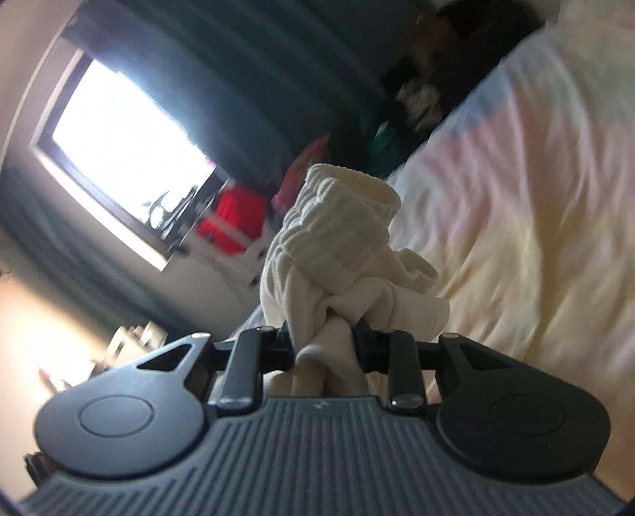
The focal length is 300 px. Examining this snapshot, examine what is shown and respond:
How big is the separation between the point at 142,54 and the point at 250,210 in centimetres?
111.2

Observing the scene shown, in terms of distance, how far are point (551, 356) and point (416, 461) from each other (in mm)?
270

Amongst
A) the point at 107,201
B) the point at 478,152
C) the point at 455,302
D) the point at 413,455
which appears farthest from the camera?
the point at 107,201

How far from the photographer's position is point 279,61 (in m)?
1.29

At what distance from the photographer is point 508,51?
772 millimetres

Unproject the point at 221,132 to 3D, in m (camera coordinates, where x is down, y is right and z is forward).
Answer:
(-0.602, -0.536, 1.401)

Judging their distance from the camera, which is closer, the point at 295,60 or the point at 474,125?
the point at 474,125

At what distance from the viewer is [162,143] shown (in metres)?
1.52

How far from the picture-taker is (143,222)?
1.74 meters

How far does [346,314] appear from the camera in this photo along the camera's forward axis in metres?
0.11

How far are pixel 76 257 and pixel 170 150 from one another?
1.04 m

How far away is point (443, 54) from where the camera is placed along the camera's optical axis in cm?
111.2

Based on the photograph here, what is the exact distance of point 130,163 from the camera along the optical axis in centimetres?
154.5

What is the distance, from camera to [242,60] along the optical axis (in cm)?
125.5

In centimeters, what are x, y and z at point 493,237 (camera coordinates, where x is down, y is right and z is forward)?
(-1.4, 22.7, 35.1)

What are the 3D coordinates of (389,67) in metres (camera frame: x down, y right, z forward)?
(-0.991, 0.362, 1.378)

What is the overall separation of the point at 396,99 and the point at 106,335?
244.6 centimetres

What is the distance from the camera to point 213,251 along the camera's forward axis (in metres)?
1.18

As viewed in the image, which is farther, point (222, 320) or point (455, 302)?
point (222, 320)

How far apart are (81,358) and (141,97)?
1732mm

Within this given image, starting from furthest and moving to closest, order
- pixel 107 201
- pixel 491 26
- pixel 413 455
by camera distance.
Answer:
pixel 107 201 → pixel 491 26 → pixel 413 455

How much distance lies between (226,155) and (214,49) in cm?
60.0

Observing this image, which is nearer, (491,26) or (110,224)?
(491,26)
